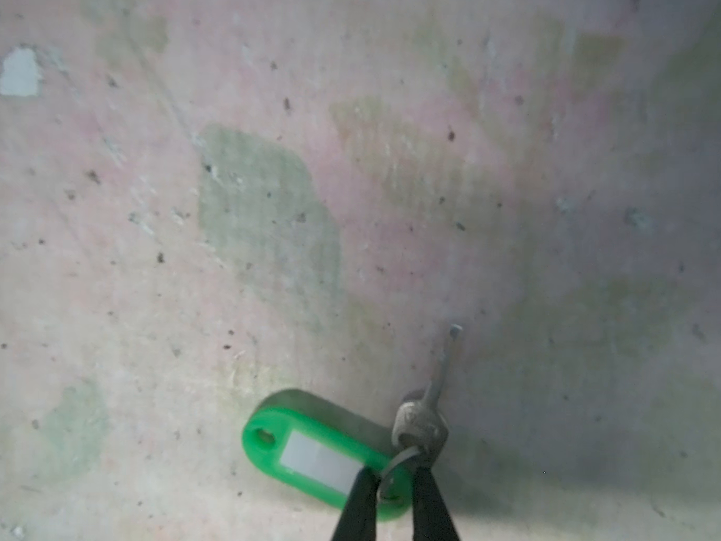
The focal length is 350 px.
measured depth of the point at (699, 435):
8.4 cm
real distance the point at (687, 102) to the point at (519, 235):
4.4 cm
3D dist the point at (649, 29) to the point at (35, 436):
18.3 cm
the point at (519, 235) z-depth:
8.2 cm
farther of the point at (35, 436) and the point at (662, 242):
The point at (35, 436)
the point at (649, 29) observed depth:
7.1 cm
